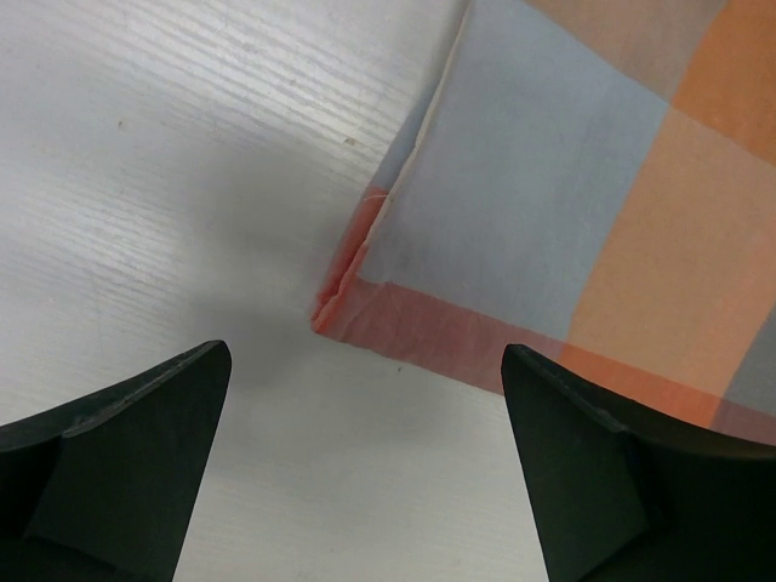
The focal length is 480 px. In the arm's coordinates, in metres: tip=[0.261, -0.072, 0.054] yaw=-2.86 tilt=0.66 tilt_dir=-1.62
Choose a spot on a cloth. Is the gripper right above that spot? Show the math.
Cloth: pixel (570, 203)
Where the gripper would land: (346, 317)
Error right in the picture ≈ 0.090 m
Error up in the picture ≈ 0.044 m
Picture right, in the arm's axes = (cos(yaw), sin(yaw)) = (cos(-2.86), sin(-2.86)) = (-0.961, -0.278)
Picture up, in the arm's axes = (-sin(yaw), cos(yaw)) = (0.278, -0.961)
Move = error right × picture right + error up × picture up = 0.090 × (-0.961, -0.278) + 0.044 × (0.278, -0.961) = (-0.074, -0.067) m
Goal = tip + move = (0.261, -0.072) + (-0.074, -0.067) = (0.187, -0.139) m
Length of the move = √((-0.074)² + (-0.067)²) = 0.100 m
Lined up (within 0.02 m)? 0.100 ≥ 0.02, so no
